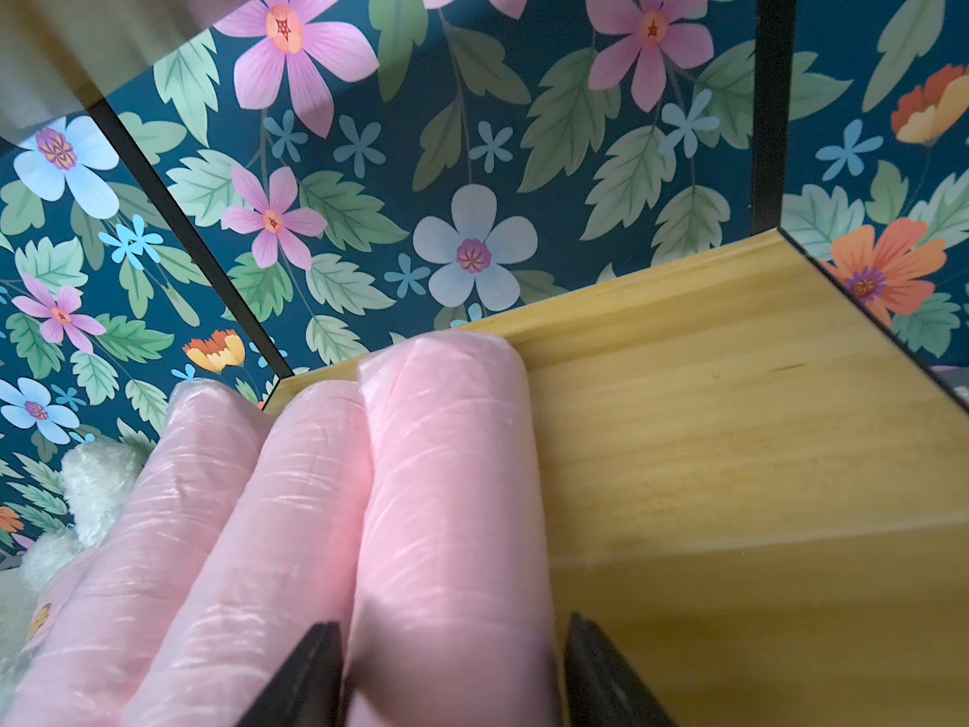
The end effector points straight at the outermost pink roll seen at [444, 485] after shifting 4 millimeters left and 17 millimeters up.
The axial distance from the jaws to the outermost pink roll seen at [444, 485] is 30 millimeters.
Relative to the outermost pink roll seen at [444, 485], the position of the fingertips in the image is lower.
